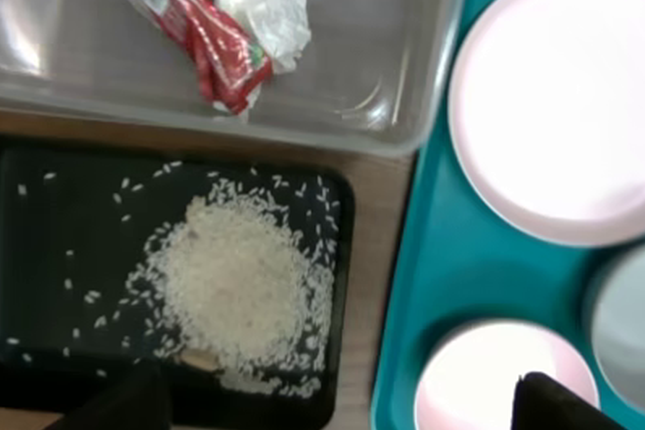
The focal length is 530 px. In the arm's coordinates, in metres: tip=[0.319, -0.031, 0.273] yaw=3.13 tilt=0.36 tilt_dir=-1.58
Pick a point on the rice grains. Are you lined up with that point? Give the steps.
Rice grains: at (239, 279)
Where the gripper would land: (342, 217)
Gap right in the image ≈ -0.073 m
Gap up in the image ≈ -0.047 m
Image right, in the arm's axes = (cos(yaw), sin(yaw)) = (cos(3.13), sin(3.13)) = (-1.000, 0.012)
Image up, in the arm's axes = (-sin(yaw), cos(yaw)) = (-0.012, -1.000)
Move = gap right * image right + gap up * image up = -0.073 * (-1.000, 0.012) + (-0.047) * (-0.012, -1.000) = (0.074, 0.046) m
New position = tip + move = (0.319, -0.031) + (0.074, 0.046) = (0.393, 0.015) m
Distance to move = sqrt(0.074^2 + 0.046^2) = 0.087 m
Lined up (within 0.02 m)? 0.087 >= 0.02, so no
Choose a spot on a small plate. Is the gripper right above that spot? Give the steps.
Small plate: at (496, 417)
Where the gripper would land: (342, 217)
Gap right in the image ≈ 0.116 m
Gap up in the image ≈ -0.149 m
Image right, in the arm's axes = (cos(yaw), sin(yaw)) = (cos(3.13), sin(3.13)) = (-1.000, 0.012)
Image up, in the arm's axes = (-sin(yaw), cos(yaw)) = (-0.012, -1.000)
Move = gap right * image right + gap up * image up = 0.116 * (-1.000, 0.012) + (-0.149) * (-0.012, -1.000) = (-0.114, 0.150) m
New position = tip + move = (0.319, -0.031) + (-0.114, 0.150) = (0.205, 0.119) m
Distance to move = sqrt((-0.114)^2 + 0.150^2) = 0.188 m
Lined up (within 0.02 m)? 0.188 >= 0.02, so no
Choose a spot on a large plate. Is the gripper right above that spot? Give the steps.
Large plate: at (595, 99)
Where the gripper would land: (342, 217)
Gap right in the image ≈ 0.174 m
Gap up in the image ≈ 0.083 m
Image right, in the arm's axes = (cos(yaw), sin(yaw)) = (cos(3.13), sin(3.13)) = (-1.000, 0.012)
Image up, in the arm's axes = (-sin(yaw), cos(yaw)) = (-0.012, -1.000)
Move = gap right * image right + gap up * image up = 0.174 * (-1.000, 0.012) + 0.083 * (-0.012, -1.000) = (-0.175, -0.081) m
New position = tip + move = (0.319, -0.031) + (-0.175, -0.081) = (0.144, -0.112) m
Distance to move = sqrt((-0.175)^2 + (-0.081)^2) = 0.193 m
Lined up (within 0.02 m)? 0.193 >= 0.02, so no
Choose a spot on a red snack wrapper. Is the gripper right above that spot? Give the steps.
Red snack wrapper: at (188, 20)
Where the gripper would land: (342, 217)
Gap right in the image ≈ -0.091 m
Gap up in the image ≈ 0.121 m
Image right, in the arm's axes = (cos(yaw), sin(yaw)) = (cos(3.13), sin(3.13)) = (-1.000, 0.012)
Image up, in the arm's axes = (-sin(yaw), cos(yaw)) = (-0.012, -1.000)
Move = gap right * image right + gap up * image up = -0.091 * (-1.000, 0.012) + 0.121 * (-0.012, -1.000) = (0.090, -0.122) m
New position = tip + move = (0.319, -0.031) + (0.090, -0.122) = (0.409, -0.153) m
Distance to move = sqrt(0.090^2 + (-0.122)^2) = 0.152 m
Lined up (within 0.02 m)? 0.152 >= 0.02, so no
